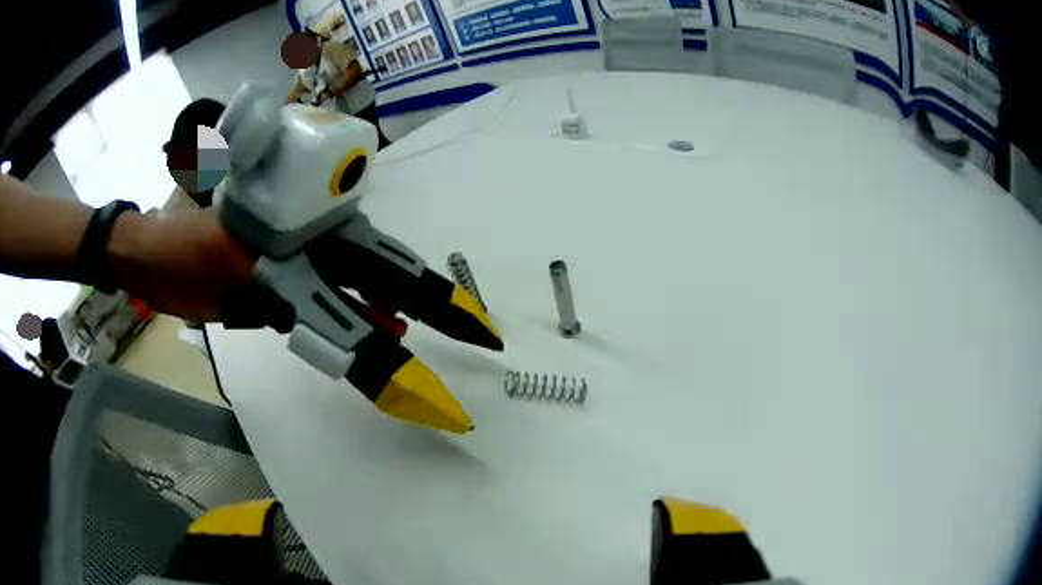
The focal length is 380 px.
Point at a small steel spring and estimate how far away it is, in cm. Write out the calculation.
Location: (524, 384)
Edges: (504, 382), (586, 391)
Apparent span = sqrt((586 - 504)**2 + (391 - 382)**2) = 82 px
Actual span ~ 5.5 cm
Distance from the camera = focal length * actual span / apparent span = 380 * 5.5 / 82 = 25.5 cm
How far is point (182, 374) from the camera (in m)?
2.06
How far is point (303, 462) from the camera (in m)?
0.26
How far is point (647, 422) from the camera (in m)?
0.20
